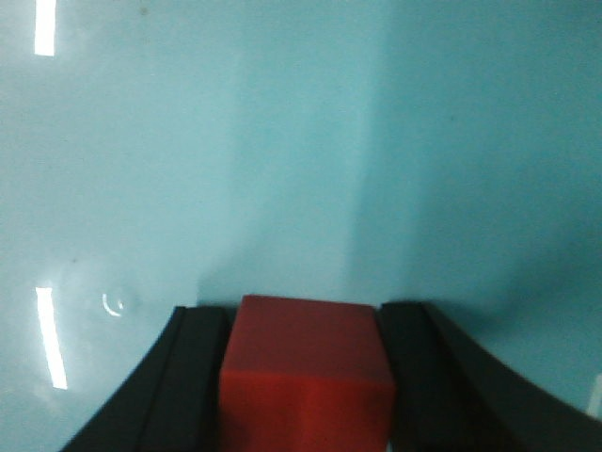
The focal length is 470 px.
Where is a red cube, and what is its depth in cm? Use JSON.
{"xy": [308, 386], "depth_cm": 9.3}
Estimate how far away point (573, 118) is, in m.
0.111
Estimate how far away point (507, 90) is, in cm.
11.0
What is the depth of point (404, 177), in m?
0.116
